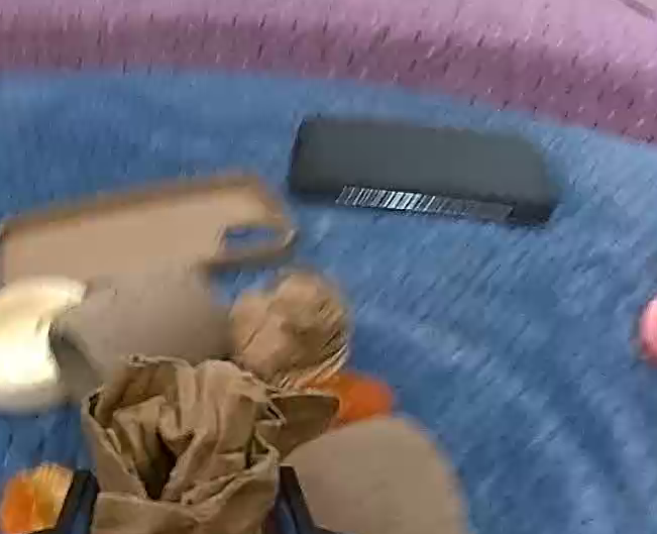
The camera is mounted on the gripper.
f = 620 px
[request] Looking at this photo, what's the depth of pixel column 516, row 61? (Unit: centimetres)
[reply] Close to 89.1 cm.
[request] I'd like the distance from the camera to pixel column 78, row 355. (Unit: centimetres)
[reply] That's 19.2 cm.
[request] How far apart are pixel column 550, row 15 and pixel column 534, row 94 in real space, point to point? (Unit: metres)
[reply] My estimate is 0.172 m.
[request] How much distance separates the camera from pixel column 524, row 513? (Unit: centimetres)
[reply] I'd estimate 19.0 cm.
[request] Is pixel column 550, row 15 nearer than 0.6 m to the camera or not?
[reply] no
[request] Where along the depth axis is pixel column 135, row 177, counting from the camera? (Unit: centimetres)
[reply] That's 35.2 cm.
